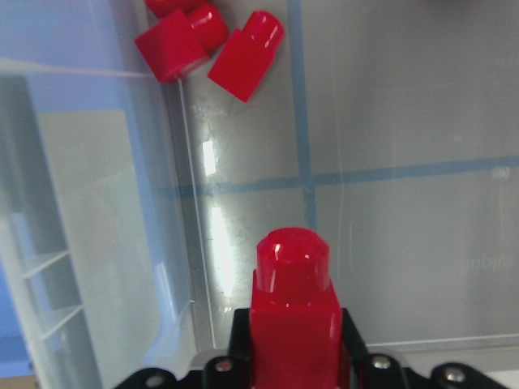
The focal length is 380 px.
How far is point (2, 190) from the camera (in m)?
0.137
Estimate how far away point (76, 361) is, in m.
0.172
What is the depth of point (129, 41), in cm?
24.1
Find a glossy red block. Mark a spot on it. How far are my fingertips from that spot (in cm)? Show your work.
Where the fingertips would meet: pixel (290, 330), depth: about 16.0 cm
Glossy red block: pixel (296, 314), depth: about 12.3 cm
Ahead = object depth - fingertip depth = 12.3 - 16.0 = -3.7 cm
Right of the fingertips: about -0.1 cm
Down from the fingertips: about -1.9 cm
Straight-line distance = sqrt(ahead^2 + right^2 + down^2) = sqrt((-3.7)^2 + (-0.1)^2 + (-1.9)^2) = 4.2 cm
